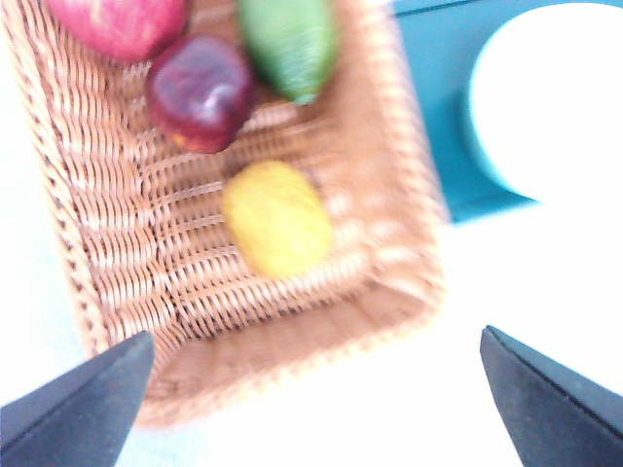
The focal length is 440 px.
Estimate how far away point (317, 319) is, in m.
0.271
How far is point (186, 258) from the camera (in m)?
0.280
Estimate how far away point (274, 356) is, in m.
0.241
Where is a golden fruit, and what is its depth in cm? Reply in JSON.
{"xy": [277, 219], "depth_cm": 23.7}
